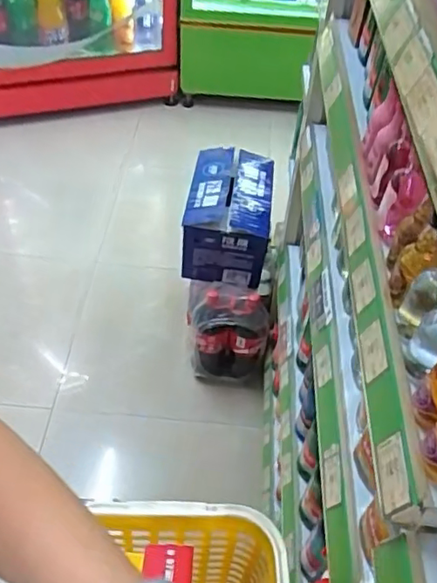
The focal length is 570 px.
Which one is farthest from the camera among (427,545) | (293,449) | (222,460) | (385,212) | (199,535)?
(222,460)

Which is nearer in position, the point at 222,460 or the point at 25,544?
the point at 25,544

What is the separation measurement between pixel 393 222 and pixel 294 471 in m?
0.548

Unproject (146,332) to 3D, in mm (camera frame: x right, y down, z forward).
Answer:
(-262, 151, 2045)

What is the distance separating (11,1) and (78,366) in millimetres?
1475

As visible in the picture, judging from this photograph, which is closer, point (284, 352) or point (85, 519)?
point (85, 519)

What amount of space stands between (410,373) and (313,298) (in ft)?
1.277

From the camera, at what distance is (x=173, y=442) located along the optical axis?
5.121 ft

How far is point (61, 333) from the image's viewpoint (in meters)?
2.102

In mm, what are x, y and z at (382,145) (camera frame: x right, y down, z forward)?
(182, -160, 639)

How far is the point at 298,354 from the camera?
1.142 metres

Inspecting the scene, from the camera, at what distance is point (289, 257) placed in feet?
4.570

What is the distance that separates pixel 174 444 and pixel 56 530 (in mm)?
1279

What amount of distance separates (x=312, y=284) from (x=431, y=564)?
535 mm

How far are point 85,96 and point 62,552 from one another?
8.467ft

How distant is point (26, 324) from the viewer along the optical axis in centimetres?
210.5

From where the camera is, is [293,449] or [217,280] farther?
[217,280]

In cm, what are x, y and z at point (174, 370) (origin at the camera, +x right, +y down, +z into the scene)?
(-15.3, 28.1, 197.4)

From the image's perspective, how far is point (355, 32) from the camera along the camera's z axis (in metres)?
0.982

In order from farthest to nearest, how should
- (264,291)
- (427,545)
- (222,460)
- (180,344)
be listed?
(180,344) → (264,291) → (222,460) → (427,545)

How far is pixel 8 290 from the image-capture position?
7.036ft

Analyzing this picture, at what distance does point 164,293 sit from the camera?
80.79 inches

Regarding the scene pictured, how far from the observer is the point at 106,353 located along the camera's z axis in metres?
2.081
